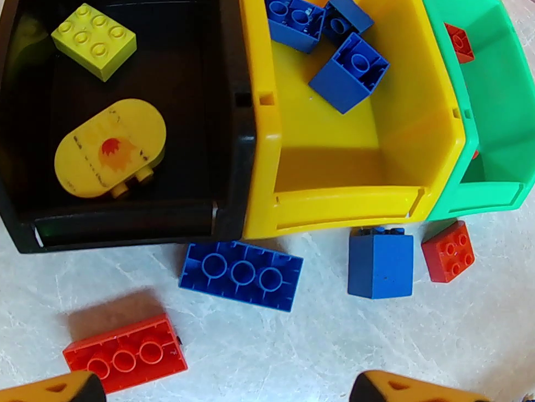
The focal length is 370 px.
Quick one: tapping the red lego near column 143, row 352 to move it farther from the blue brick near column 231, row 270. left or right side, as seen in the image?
right

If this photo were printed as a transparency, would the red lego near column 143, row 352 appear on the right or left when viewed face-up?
left

